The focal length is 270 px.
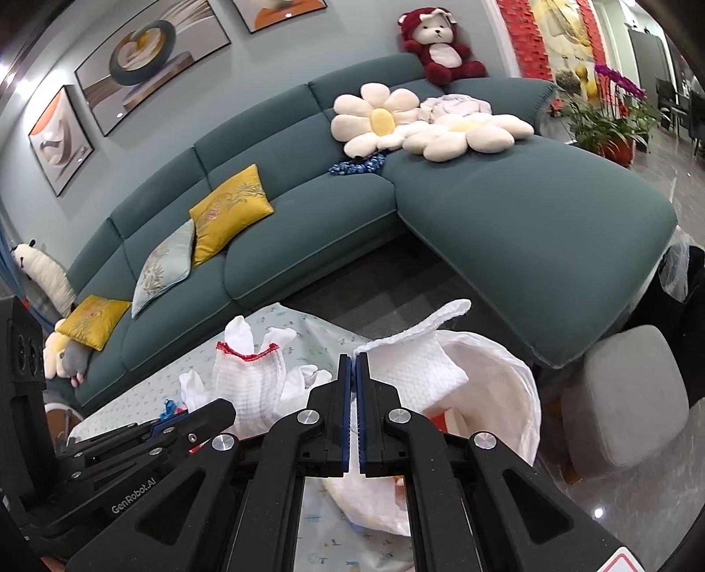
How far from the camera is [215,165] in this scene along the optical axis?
1222mm

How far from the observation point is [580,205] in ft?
1.49

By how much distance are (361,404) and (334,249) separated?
87.7cm

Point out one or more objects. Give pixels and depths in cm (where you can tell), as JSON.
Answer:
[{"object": "white-lined trash bin", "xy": [507, 396], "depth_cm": 28.5}, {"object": "white textured tissue", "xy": [419, 365], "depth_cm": 14.8}, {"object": "grey stool", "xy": [626, 396]}, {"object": "glove", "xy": [251, 379], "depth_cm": 16.2}]

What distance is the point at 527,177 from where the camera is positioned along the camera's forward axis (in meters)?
0.58

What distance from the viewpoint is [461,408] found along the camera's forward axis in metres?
0.41

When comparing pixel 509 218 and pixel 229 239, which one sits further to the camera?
pixel 229 239

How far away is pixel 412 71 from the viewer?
117.5cm

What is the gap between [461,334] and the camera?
32.3 cm

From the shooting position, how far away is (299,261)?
0.92m

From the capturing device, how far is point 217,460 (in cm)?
5.8

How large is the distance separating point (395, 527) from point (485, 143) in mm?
929

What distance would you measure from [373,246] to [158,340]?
96.1cm

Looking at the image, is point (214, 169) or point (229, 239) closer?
point (229, 239)

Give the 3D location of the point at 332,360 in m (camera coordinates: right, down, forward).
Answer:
(-0.042, 0.126, 0.527)

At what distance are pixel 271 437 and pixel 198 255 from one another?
118.8 centimetres

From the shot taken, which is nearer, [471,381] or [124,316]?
[471,381]

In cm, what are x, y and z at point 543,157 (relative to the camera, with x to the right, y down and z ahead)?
(58.5, -43.2, 61.6)
